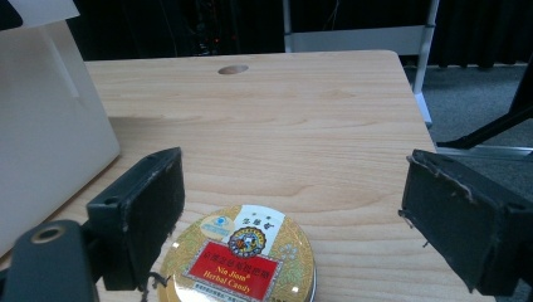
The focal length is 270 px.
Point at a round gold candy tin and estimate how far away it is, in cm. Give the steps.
Location: (239, 256)
Endpoints: (167, 253), (312, 253)
Span in pixels = 312 - 167 = 145 px
Actual span ≈ 6.8 cm
Distance = focal length * actual span / span in pixels = 270 * 6.8 / 145 = 12.7 cm
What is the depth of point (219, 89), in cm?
36.8
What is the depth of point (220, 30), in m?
1.889
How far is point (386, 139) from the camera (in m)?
0.232
